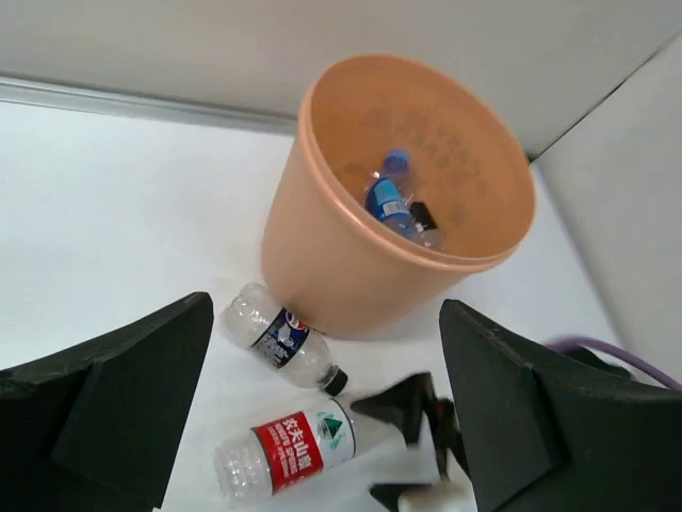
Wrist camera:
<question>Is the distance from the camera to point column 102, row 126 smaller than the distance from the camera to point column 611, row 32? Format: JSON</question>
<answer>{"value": true}</answer>
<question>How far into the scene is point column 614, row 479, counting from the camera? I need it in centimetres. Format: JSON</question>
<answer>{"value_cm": 5.9}</answer>
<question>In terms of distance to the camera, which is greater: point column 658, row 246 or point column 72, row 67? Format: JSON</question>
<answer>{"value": "point column 658, row 246"}</answer>
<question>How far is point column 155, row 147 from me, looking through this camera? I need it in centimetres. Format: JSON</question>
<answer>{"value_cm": 54.8}</answer>
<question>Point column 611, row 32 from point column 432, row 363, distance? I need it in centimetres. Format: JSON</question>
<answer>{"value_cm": 57.7}</answer>
